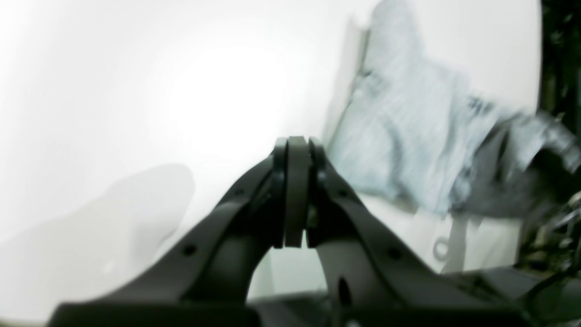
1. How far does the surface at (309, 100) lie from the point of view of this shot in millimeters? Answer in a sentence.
It's roughly 214 mm from the lens.
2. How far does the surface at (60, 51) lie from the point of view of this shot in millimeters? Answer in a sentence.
It's roughly 128 mm from the lens.
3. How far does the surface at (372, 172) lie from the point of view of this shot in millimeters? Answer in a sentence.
It's roughly 246 mm from the lens.
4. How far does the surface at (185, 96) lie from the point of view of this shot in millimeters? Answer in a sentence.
It's roughly 161 mm from the lens.
